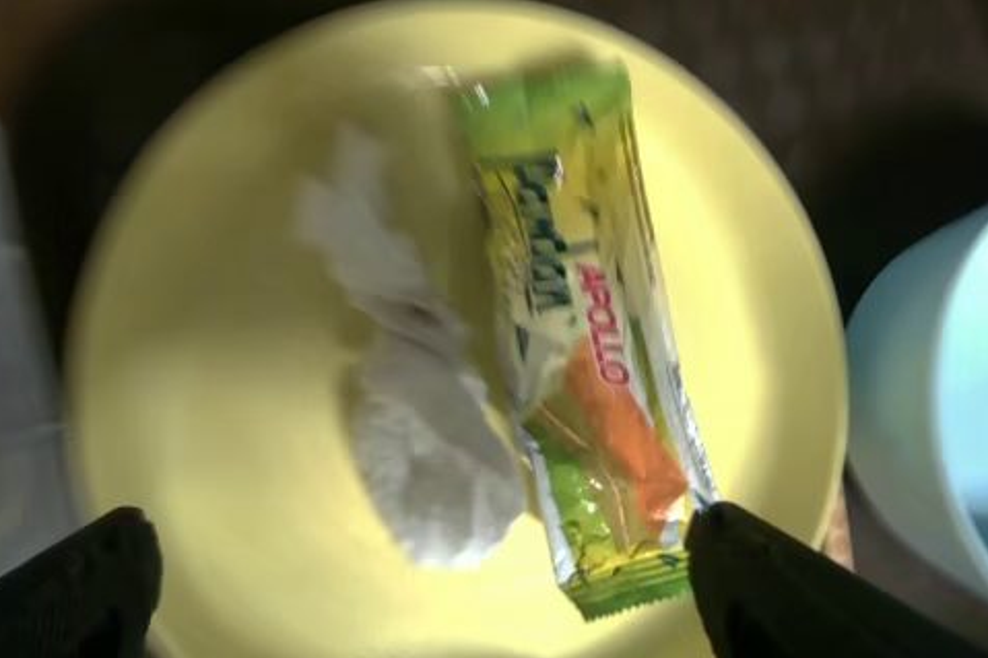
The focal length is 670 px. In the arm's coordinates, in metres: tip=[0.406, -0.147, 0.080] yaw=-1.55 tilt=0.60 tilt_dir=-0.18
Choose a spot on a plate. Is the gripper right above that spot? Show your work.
Plate: at (219, 337)
Where the gripper would land: (376, 480)
Offset right in the image ~ -0.039 m
Offset up in the image ~ 0.034 m
Image right, in the arm's axes = (cos(yaw), sin(yaw)) = (cos(-1.55), sin(-1.55)) = (0.021, -1.000)
Image up, in the arm's axes = (-sin(yaw), cos(yaw)) = (1.000, 0.021)
Move = offset right * image right + offset up * image up = -0.039 * (0.021, -1.000) + 0.034 * (1.000, 0.021) = (0.033, 0.040) m
Target = tip + move = (0.406, -0.147) + (0.033, 0.040) = (0.439, -0.107) m
Distance to move = sqrt(0.033**2 + 0.040**2) = 0.052 m
Lined up (within 0.02 m)? 0.052 >= 0.02, so no
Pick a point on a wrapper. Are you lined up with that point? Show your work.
Wrapper: at (613, 446)
Where the gripper would land: (376, 480)
Offset right in the image ~ 0.060 m
Offset up in the image ~ 0.009 m
Image right, in the arm's axes = (cos(yaw), sin(yaw)) = (cos(-1.55), sin(-1.55)) = (0.021, -1.000)
Image up, in the arm's axes = (-sin(yaw), cos(yaw)) = (1.000, 0.021)
Move = offset right * image right + offset up * image up = 0.060 * (0.021, -1.000) + 0.009 * (1.000, 0.021) = (0.010, -0.060) m
Target = tip + move = (0.406, -0.147) + (0.010, -0.060) = (0.416, -0.207) m
Distance to move = sqrt(0.010**2 + (-0.060)**2) = 0.061 m
Lined up (within 0.02 m)? 0.061 >= 0.02, so no
